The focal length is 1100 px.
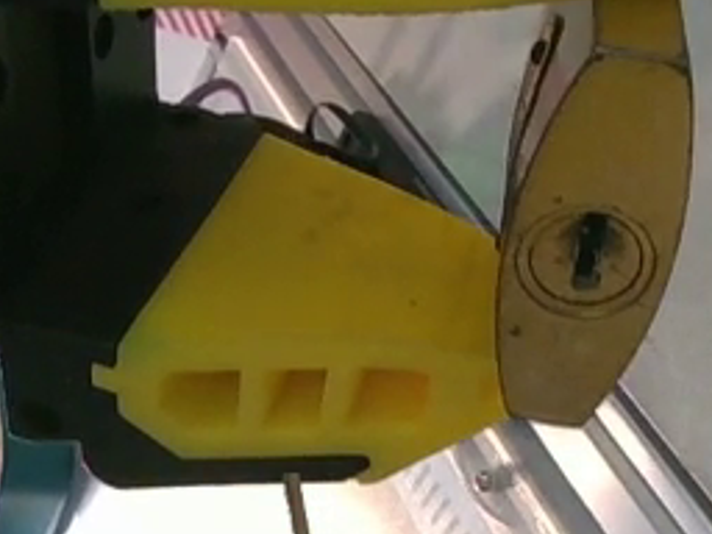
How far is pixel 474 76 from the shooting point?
1.812ft

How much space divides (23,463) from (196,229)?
75.6cm

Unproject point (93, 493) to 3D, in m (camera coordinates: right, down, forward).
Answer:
(-0.214, 0.184, 0.873)

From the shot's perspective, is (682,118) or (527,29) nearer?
(682,118)

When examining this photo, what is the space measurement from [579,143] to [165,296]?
2.27 inches

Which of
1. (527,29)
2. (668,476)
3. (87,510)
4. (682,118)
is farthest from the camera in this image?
(87,510)

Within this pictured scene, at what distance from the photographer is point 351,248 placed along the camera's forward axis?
5.87 inches

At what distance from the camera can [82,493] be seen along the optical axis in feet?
2.911

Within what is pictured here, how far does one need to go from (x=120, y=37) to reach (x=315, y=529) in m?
0.479

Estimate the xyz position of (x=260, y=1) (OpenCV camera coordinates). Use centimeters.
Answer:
(-0.9, -2.6, 10.9)

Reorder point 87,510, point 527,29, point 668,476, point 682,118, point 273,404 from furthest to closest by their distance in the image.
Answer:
point 87,510, point 527,29, point 668,476, point 273,404, point 682,118

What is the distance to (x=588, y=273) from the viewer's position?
117 millimetres

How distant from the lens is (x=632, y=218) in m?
0.112

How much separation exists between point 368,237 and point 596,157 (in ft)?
0.158

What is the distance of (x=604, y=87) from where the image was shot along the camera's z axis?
105 mm

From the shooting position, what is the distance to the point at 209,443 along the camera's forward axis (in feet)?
0.462

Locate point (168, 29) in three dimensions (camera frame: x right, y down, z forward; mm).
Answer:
(-134, -169, 795)

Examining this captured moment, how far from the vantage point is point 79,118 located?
15.7cm

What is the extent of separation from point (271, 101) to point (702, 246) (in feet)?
1.221

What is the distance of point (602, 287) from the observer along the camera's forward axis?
0.117 meters

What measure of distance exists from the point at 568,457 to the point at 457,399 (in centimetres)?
33.2

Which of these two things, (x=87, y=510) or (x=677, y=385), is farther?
(x=87, y=510)

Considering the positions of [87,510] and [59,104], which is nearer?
[59,104]
